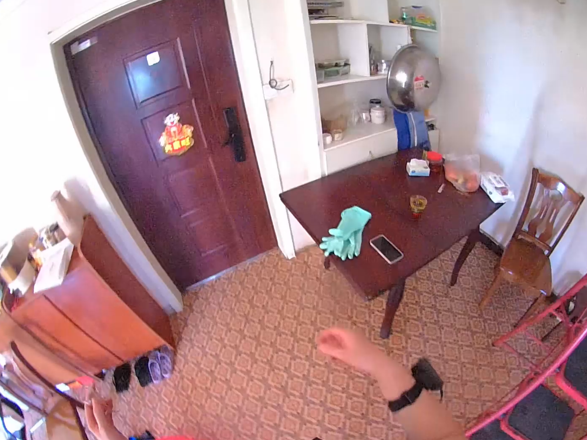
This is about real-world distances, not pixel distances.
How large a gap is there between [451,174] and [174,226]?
1972 millimetres

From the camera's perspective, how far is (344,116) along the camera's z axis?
73.90 inches

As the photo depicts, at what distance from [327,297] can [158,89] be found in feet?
6.078

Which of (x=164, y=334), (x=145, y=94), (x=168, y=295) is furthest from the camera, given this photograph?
(x=168, y=295)

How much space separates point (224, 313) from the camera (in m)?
1.852

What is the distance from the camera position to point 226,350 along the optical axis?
1.615m

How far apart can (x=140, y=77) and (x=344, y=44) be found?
1.330 metres

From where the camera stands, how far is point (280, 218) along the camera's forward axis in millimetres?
2040

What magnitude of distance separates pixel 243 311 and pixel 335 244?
110.3 centimetres

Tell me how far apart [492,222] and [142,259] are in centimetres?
290.9

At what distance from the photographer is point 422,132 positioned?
201.9 cm

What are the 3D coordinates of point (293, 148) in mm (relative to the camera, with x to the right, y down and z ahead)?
(-4, -453, 1613)

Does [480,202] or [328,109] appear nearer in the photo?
[480,202]

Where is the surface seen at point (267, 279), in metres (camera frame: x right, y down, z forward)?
(-0.218, 0.487, 2.078)

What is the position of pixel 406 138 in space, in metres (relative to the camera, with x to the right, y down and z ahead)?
(0.916, -0.679, 1.909)

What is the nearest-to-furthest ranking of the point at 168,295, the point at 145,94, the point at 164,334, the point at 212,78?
the point at 145,94, the point at 212,78, the point at 164,334, the point at 168,295

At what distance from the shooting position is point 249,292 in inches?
78.98

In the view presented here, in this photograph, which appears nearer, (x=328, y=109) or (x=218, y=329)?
(x=218, y=329)

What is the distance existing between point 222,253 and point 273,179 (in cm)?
81.1

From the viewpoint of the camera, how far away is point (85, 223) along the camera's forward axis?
1067 millimetres

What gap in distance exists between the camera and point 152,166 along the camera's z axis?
1.442 m

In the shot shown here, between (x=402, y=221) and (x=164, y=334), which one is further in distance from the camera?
(x=164, y=334)

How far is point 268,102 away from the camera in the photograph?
144.6cm
